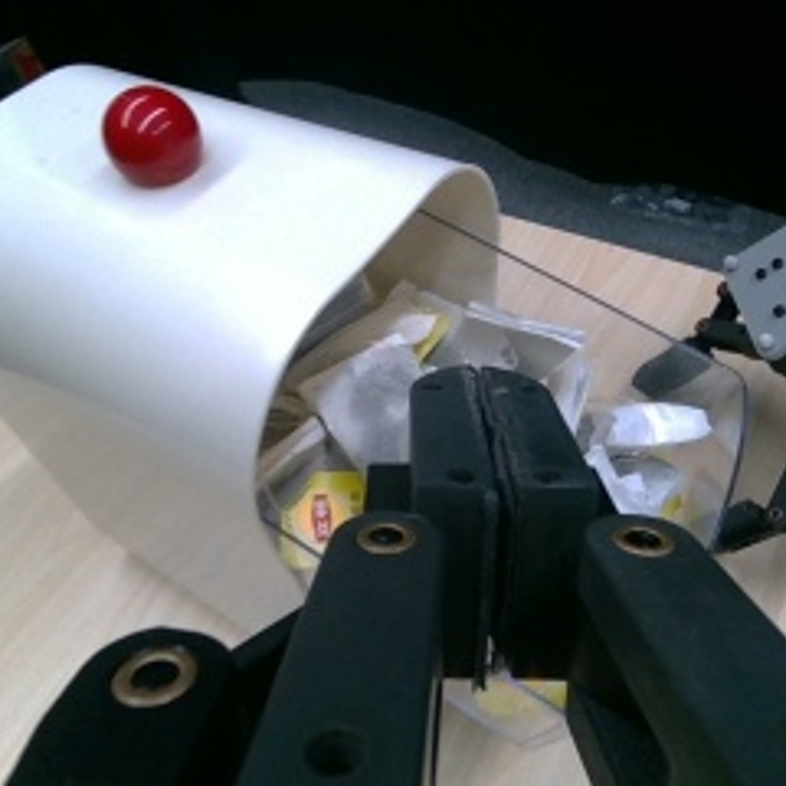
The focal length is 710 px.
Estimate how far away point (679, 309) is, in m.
0.443
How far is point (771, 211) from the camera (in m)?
1.297
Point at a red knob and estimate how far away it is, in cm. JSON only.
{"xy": [149, 119], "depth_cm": 18.5}
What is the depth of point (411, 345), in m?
0.244
